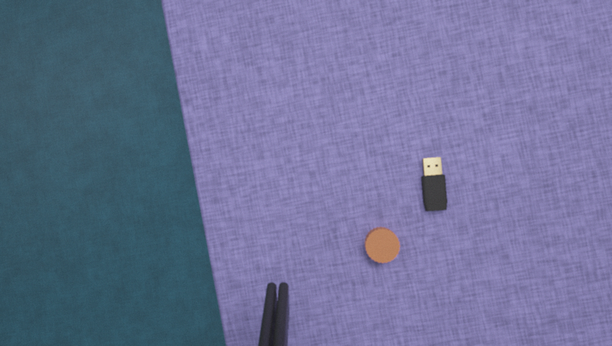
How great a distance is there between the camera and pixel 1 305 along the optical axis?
111.6cm

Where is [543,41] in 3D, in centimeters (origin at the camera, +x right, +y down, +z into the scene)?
(16.2, -9.0, 27.0)

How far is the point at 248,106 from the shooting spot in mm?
289

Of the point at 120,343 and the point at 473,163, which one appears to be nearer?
the point at 473,163

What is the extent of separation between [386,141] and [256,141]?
0.093 m

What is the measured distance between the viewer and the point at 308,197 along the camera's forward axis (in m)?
0.283

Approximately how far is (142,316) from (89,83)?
66.2cm

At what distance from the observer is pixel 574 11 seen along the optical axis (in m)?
0.268

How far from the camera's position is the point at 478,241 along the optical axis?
271 mm

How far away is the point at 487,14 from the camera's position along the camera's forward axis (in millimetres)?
274

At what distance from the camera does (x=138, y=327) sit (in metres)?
1.076

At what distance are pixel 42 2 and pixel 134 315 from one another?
92.0 centimetres

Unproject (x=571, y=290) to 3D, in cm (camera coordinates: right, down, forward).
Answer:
(17.8, 7.9, 26.4)

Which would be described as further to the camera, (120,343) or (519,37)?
(120,343)

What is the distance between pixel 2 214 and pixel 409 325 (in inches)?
49.65

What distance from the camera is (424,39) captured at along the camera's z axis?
0.910ft
